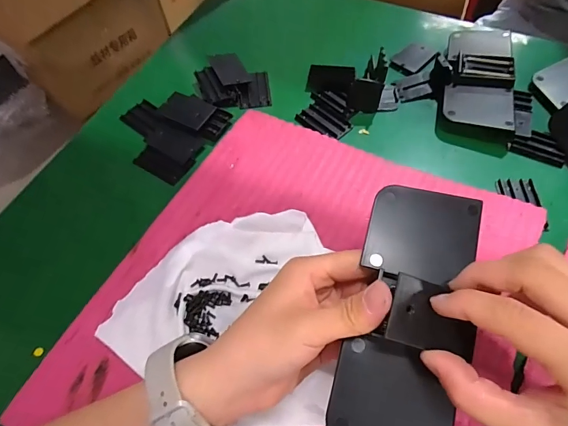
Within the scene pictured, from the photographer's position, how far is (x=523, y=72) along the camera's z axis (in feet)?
1.438

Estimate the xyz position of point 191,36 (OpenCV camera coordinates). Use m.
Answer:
(-0.111, -0.214, 0.477)

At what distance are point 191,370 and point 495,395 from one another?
6.37 inches

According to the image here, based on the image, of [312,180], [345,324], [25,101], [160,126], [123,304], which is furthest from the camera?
[25,101]

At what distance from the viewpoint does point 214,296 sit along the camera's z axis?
31.2 cm

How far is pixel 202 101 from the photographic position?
1.383ft

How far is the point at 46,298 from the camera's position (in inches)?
13.31

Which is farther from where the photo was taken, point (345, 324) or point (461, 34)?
point (461, 34)

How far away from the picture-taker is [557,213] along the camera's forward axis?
0.339m

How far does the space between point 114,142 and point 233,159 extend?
123mm

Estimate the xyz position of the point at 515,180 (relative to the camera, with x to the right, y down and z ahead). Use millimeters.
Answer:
(226, -32, 357)

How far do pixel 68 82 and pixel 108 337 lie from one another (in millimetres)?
1337

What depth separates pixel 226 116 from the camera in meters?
0.414

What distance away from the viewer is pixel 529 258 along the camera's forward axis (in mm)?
181

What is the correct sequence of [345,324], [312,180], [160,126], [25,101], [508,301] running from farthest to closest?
[25,101], [160,126], [312,180], [345,324], [508,301]

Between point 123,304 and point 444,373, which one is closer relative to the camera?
point 444,373

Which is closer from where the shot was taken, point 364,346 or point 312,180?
point 364,346

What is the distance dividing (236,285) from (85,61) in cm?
133.6

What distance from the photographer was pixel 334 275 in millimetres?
241

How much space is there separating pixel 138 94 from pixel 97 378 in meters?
0.291

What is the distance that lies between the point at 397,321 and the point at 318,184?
190mm

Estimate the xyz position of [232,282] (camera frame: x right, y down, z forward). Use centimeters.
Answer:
(-4.1, 5.6, 31.8)

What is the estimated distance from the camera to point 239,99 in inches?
16.87
